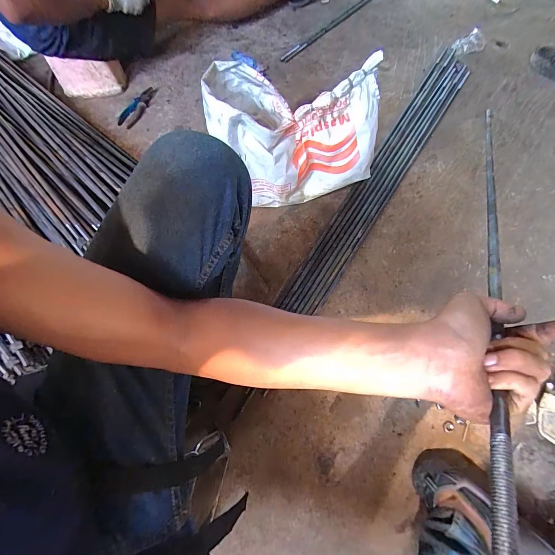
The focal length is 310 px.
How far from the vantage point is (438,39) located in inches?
42.22

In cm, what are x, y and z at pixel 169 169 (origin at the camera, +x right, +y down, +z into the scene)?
(-10.7, -10.8, 30.4)

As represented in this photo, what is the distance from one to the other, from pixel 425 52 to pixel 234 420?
4.262 feet

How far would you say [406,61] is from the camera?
1.04 metres

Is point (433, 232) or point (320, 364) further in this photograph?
point (433, 232)

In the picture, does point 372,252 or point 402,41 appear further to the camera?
point 402,41

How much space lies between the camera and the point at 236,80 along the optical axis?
2.325ft

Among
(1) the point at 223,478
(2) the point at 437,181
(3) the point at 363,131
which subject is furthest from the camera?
(2) the point at 437,181

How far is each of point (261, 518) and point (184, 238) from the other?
0.56 metres

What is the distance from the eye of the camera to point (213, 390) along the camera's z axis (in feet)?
2.14

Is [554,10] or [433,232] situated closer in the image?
[433,232]

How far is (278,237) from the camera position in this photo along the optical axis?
824 mm

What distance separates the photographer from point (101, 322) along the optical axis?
25.4 cm

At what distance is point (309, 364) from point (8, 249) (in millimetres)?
234

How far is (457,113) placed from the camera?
3.033 feet

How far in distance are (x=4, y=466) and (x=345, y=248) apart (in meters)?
0.70

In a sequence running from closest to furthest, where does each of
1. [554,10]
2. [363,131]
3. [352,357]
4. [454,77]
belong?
[352,357] → [363,131] → [454,77] → [554,10]

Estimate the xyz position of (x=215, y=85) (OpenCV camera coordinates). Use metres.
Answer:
(-0.141, -0.432, 0.689)

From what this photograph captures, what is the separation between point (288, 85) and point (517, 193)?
0.78 metres

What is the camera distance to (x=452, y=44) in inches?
40.91

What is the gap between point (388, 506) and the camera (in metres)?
0.58

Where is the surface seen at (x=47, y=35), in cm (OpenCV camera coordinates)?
(-64.3, -67.5, 85.4)

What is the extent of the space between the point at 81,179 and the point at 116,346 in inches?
27.09
